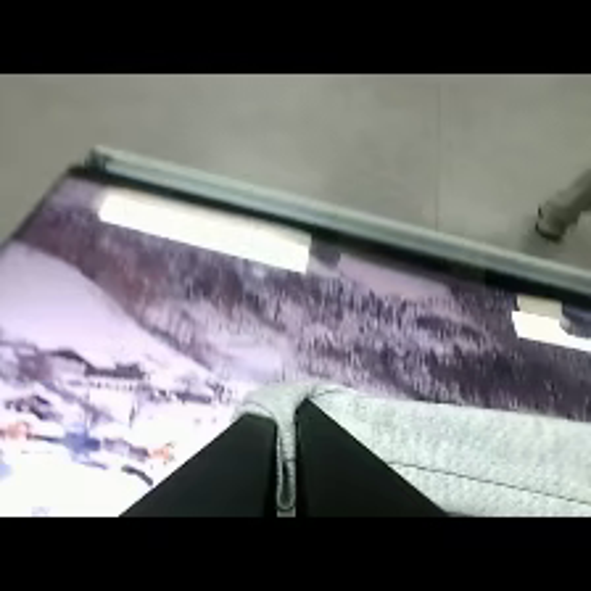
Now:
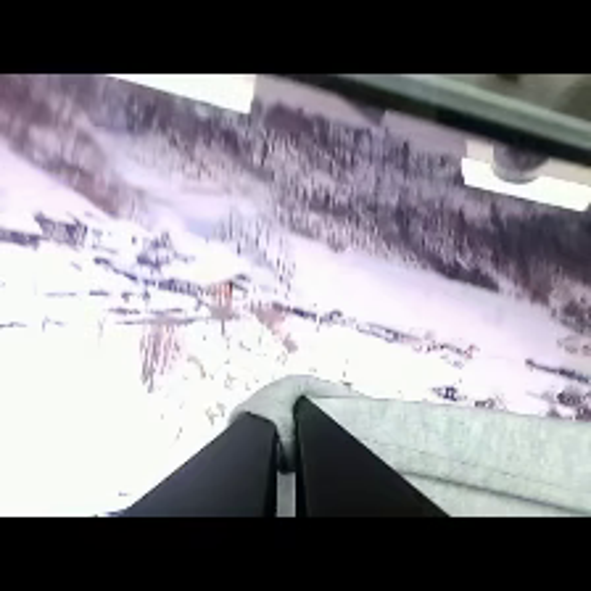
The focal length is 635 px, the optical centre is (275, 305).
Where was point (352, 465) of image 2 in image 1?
on the gripper
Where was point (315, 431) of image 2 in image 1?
on the gripper
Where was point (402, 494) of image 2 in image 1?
on the gripper
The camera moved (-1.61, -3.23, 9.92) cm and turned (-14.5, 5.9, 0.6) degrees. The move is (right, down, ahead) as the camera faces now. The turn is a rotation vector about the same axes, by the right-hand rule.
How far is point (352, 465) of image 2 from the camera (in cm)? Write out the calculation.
Same point in image 1: it moves with the camera, so can't triangulate
Depth by eye ≈ 12.2 cm
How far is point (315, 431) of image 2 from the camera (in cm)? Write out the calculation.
Same point in image 1: it moves with the camera, so can't triangulate
Depth by eye ≈ 14.4 cm
